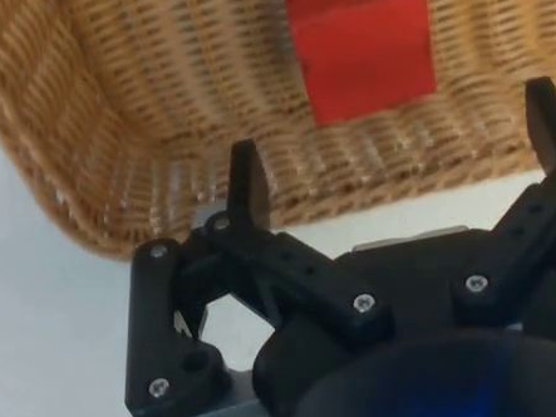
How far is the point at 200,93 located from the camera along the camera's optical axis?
0.356 metres

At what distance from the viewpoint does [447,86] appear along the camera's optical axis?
14.00 inches

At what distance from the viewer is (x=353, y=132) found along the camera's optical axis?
1.162ft

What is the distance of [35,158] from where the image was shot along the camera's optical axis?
0.311 meters

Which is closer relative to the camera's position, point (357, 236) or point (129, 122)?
point (129, 122)

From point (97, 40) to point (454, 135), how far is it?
6.38 inches

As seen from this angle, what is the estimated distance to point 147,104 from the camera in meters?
0.357

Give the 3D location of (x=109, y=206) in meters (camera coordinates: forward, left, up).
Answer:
(0.347, 0.076, 0.001)

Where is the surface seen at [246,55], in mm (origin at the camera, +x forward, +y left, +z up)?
(345, 14, 68)

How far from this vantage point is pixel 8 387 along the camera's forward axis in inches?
20.18

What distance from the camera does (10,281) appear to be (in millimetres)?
449

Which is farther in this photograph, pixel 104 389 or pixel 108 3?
pixel 104 389

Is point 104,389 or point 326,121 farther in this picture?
point 104,389

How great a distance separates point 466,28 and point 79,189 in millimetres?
185

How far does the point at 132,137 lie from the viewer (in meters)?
0.365

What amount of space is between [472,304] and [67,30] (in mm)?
249

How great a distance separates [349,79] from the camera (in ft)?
0.979

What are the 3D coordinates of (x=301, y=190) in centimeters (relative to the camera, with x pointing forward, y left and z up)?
(34.4, -1.1, 0.8)

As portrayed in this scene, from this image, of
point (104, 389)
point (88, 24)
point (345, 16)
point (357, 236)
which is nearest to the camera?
point (345, 16)

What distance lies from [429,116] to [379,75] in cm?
6.0

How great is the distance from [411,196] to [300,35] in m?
0.094

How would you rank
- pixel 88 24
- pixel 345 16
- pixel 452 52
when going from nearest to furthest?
1. pixel 345 16
2. pixel 88 24
3. pixel 452 52

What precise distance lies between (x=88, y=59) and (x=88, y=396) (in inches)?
10.72
